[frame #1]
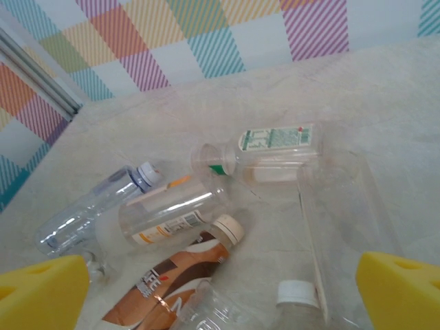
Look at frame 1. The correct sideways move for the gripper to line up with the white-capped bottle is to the right.
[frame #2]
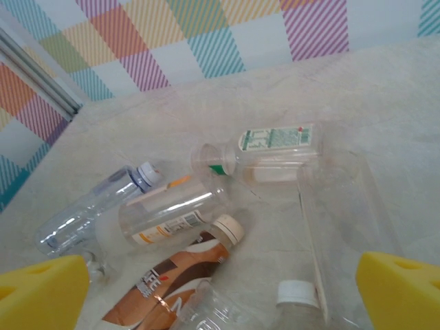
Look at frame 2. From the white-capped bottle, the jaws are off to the left as seen in the photo.
